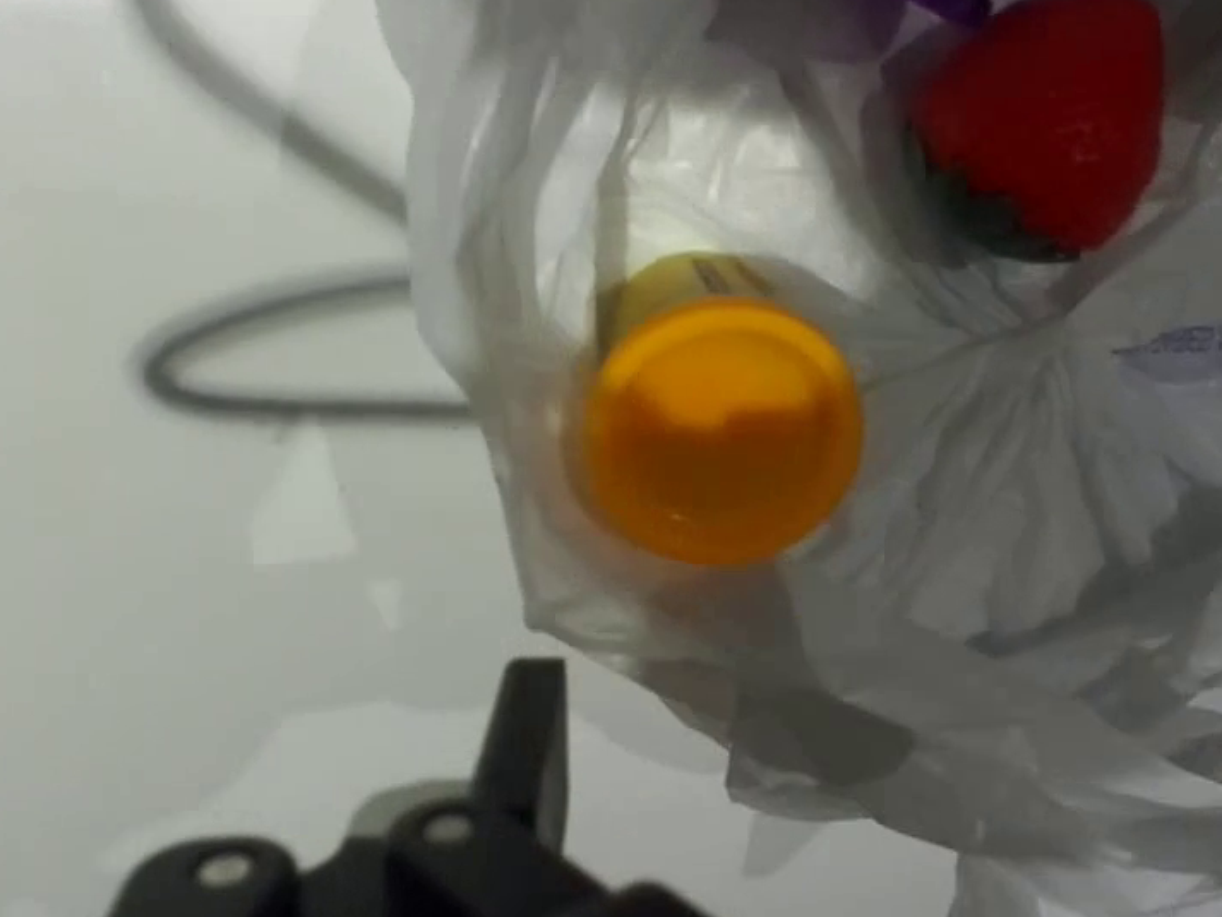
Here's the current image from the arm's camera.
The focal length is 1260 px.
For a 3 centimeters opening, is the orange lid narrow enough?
no

